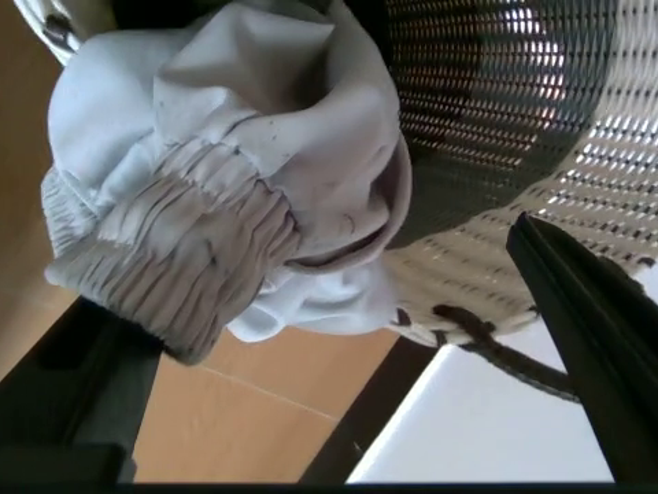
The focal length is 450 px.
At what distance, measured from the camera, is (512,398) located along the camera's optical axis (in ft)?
2.415

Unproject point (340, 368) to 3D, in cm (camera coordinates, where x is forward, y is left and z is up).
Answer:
(84.0, -2.2, -22.8)

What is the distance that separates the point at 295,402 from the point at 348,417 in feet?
0.433

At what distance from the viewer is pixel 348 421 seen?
884 mm

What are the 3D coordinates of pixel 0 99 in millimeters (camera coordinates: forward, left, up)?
(474, 357, 160)

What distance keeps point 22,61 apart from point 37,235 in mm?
203

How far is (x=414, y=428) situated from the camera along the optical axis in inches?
32.82

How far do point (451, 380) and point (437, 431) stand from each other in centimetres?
9.3

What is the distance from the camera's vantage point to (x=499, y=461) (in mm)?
711

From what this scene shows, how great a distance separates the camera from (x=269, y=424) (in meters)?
0.811

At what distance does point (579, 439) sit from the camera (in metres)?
0.645

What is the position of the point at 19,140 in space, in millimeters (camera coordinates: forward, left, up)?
(497, 352, 121)

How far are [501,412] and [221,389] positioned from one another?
1.519 feet

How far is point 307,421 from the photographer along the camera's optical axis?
85.6cm

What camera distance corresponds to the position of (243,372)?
74.4cm

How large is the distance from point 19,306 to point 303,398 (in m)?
0.483

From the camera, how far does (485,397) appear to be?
0.767m
